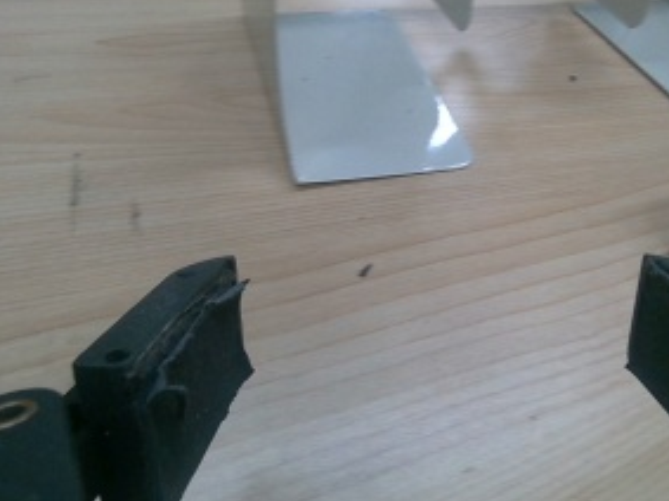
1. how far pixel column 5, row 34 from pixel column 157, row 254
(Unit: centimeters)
~15.6 centimeters
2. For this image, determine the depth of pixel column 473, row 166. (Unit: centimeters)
~23.0 centimeters
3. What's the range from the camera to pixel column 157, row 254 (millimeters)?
~188 millimeters
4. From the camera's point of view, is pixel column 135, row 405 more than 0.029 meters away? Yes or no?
yes
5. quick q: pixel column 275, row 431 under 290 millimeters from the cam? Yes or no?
yes
